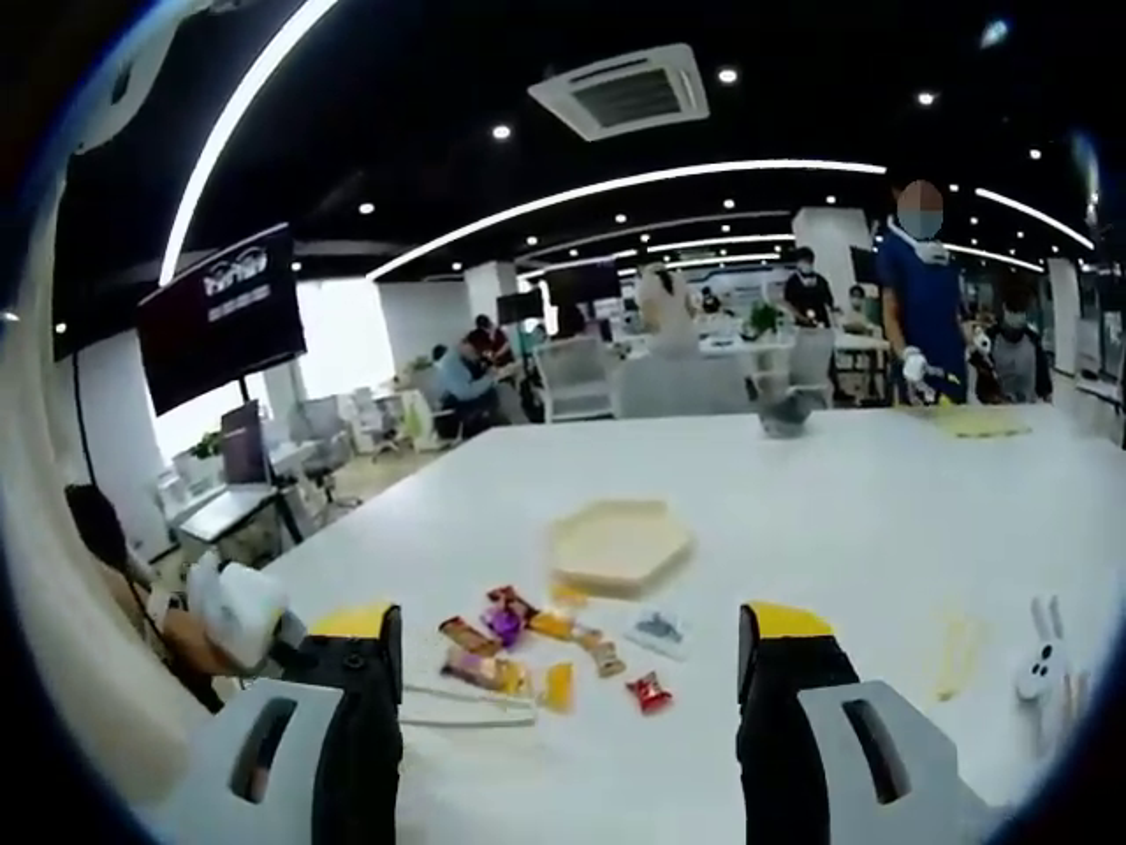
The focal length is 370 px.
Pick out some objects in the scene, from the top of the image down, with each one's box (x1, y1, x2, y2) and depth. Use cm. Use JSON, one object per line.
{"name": "black monitor", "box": [850, 246, 880, 287], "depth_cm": 243.7}
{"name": "black monitor", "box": [545, 262, 623, 306], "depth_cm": 289.8}
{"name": "black monitor", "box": [496, 289, 544, 326], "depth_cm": 407.9}
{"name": "office chair", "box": [790, 327, 836, 408], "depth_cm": 198.6}
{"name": "office chair", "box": [533, 336, 614, 424], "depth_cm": 228.4}
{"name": "office chair", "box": [412, 366, 463, 449], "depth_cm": 262.6}
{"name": "gray bowl", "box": [757, 387, 825, 438], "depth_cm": 80.3}
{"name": "office chair", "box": [352, 387, 401, 461], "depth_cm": 422.5}
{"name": "office chair", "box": [289, 396, 362, 519], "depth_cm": 266.8}
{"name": "beige hexagonal tray", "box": [549, 500, 693, 597], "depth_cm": 52.6}
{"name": "purple candy", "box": [482, 607, 523, 648], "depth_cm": 39.0}
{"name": "brown candy", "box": [438, 616, 501, 657], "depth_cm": 39.3}
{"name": "brown candy", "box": [589, 641, 626, 678], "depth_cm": 32.4}
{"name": "yellow candy", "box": [540, 662, 574, 713], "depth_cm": 29.2}
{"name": "red candy", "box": [626, 672, 672, 715], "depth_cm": 28.0}

